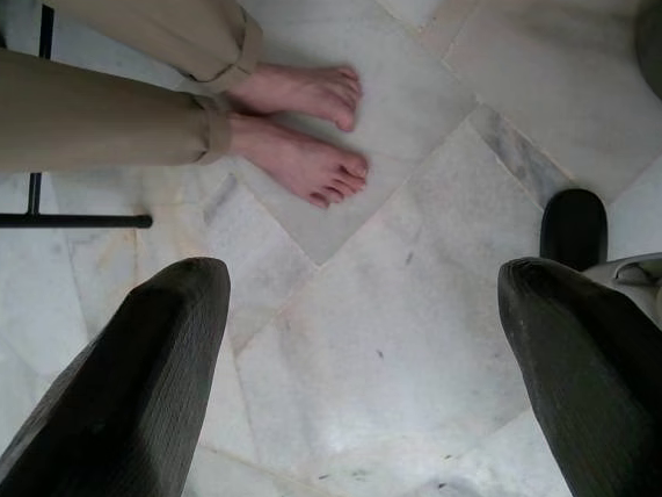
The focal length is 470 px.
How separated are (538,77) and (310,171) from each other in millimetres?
315

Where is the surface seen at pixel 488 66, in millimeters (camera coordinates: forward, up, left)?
(588, 232, -201)

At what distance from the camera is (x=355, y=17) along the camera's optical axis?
0.637 meters

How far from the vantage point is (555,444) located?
81mm

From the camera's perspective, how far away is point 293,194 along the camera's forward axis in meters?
0.703

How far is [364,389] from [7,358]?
78.5cm

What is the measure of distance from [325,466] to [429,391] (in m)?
0.218

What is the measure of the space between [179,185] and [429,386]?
0.507 metres

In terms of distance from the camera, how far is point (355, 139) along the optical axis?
0.659 m

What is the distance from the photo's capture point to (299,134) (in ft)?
2.153

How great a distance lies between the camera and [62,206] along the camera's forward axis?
0.882 metres

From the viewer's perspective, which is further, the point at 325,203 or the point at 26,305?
the point at 26,305

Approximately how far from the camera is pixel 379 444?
0.705m

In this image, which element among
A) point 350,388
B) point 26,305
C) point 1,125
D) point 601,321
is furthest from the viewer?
point 26,305

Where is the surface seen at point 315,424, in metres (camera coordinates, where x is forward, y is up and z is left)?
(0.739, -0.275, 0.024)

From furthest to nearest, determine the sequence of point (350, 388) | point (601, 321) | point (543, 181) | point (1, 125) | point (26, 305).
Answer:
point (26, 305) > point (350, 388) > point (543, 181) > point (1, 125) > point (601, 321)

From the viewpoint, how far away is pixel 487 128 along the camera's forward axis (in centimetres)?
59.8

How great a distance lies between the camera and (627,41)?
1.748 ft

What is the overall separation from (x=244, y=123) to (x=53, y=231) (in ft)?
1.690

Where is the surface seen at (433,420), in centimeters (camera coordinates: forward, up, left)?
(67.0, -24.5, -14.6)

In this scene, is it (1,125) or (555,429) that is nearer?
(555,429)

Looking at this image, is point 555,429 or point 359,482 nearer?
point 555,429

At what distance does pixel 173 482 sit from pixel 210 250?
0.720 metres
